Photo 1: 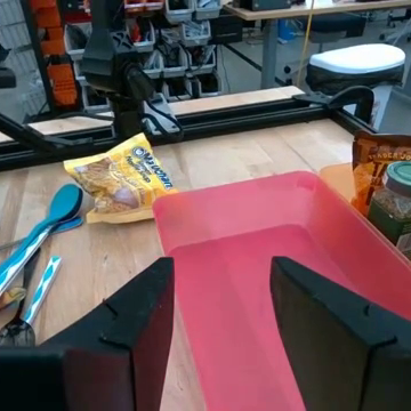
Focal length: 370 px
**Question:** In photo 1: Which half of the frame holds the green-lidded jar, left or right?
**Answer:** right

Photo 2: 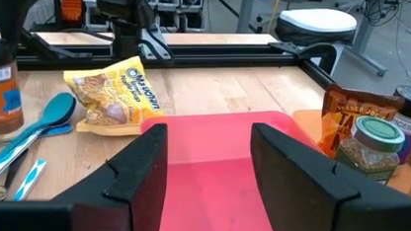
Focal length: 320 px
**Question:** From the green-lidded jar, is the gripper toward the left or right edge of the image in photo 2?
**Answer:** left

